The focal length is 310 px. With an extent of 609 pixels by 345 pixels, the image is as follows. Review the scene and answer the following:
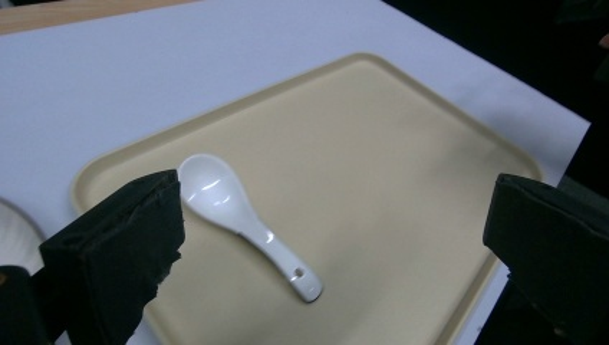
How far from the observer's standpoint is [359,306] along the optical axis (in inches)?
8.45

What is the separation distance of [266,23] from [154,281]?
44.0cm

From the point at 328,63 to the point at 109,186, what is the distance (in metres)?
0.271

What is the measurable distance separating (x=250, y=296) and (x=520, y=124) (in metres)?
0.402

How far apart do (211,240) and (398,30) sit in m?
0.462

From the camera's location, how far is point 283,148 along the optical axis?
29.4 centimetres

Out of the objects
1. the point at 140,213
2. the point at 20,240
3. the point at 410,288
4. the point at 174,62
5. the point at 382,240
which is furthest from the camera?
the point at 174,62

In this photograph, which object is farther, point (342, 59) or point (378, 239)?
point (342, 59)

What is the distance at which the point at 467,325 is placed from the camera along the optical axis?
0.221 meters

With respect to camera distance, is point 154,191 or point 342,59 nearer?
point 154,191

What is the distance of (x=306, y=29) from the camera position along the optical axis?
45.5cm

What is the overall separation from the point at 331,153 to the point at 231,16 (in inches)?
10.82

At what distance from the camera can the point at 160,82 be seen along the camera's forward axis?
32.2 cm

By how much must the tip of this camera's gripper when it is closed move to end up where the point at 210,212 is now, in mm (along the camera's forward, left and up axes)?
(115, 79, -21)

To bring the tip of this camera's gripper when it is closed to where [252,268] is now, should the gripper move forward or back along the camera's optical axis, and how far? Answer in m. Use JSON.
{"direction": "forward", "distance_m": 0.104}

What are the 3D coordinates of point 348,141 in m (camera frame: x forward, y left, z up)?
(0.318, -0.044, 0.032)

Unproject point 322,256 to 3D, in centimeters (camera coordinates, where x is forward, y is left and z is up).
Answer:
(23.4, -1.3, -6.3)

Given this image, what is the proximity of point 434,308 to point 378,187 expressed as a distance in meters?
0.109

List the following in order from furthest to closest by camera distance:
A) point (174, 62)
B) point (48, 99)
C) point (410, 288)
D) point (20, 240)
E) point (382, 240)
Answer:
point (174, 62), point (48, 99), point (382, 240), point (410, 288), point (20, 240)

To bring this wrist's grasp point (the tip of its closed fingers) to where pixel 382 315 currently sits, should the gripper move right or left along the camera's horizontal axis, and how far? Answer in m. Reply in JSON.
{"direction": "right", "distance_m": 0.044}

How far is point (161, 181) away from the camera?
78 mm

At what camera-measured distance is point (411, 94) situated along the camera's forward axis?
397 mm

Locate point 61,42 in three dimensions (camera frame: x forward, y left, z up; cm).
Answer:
(33.2, 26.2, 14.0)

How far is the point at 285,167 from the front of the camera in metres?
0.280

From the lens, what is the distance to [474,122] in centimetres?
36.9

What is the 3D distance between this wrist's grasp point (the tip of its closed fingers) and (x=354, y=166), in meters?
0.190

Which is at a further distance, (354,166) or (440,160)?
(440,160)
